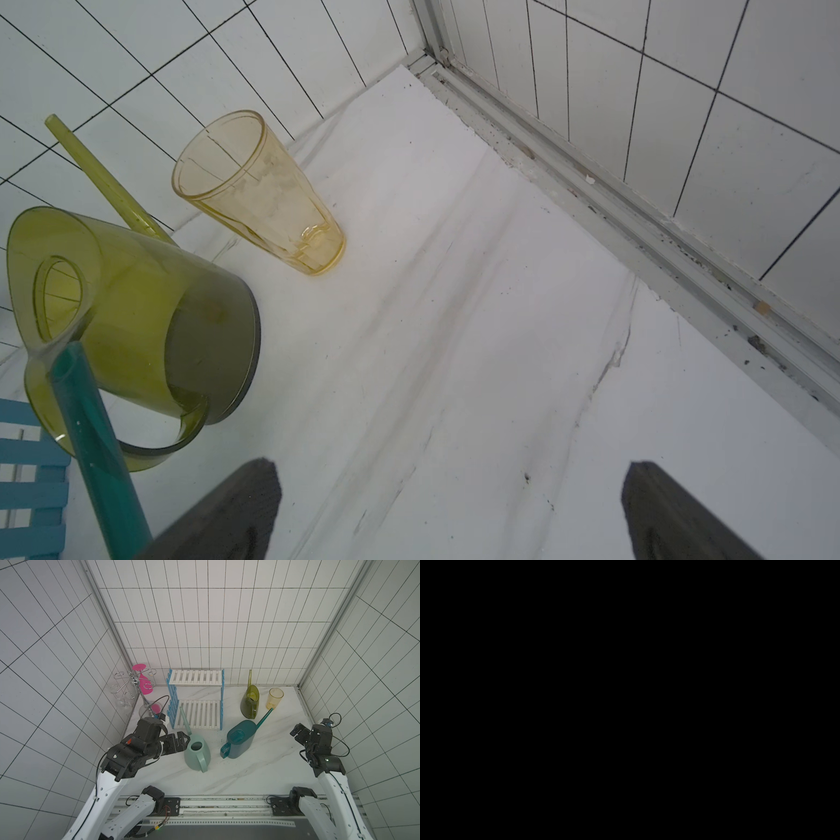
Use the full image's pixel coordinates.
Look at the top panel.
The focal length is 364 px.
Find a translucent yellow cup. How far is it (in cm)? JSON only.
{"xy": [260, 195], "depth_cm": 27.9}
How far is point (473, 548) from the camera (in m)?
0.236
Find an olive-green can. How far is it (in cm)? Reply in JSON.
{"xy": [130, 309], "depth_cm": 26.7}
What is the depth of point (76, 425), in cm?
16.3
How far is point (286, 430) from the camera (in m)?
0.313
